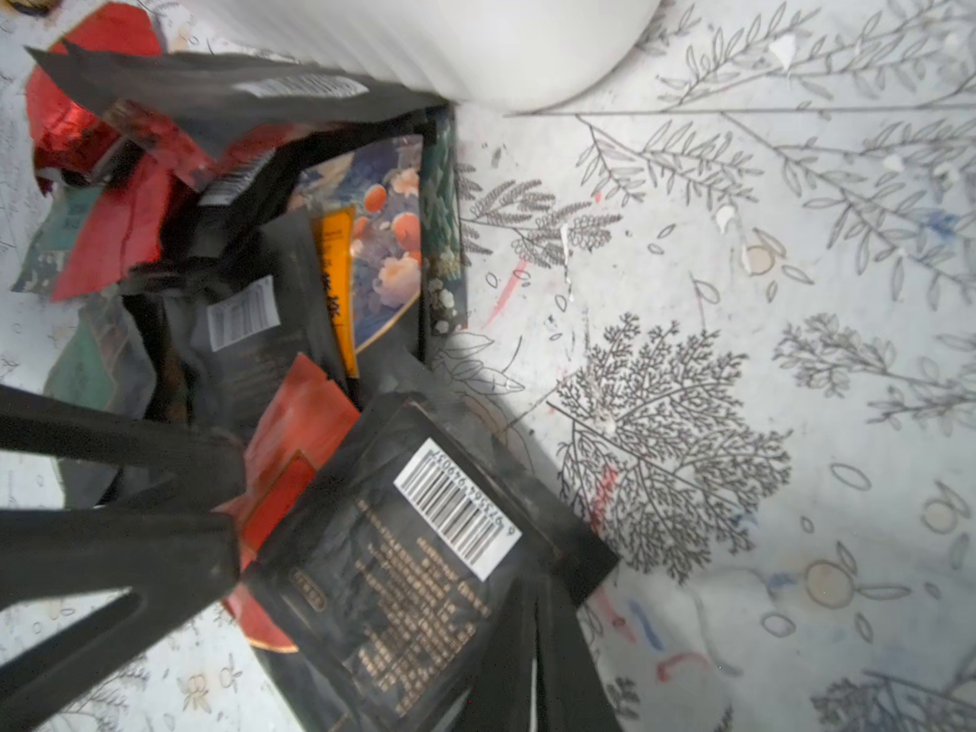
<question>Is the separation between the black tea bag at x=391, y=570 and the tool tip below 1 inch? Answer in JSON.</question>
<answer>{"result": false}</answer>
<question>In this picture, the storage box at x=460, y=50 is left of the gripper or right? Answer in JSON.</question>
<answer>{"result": "left"}</answer>
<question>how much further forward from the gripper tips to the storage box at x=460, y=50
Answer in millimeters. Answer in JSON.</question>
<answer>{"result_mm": 69}</answer>
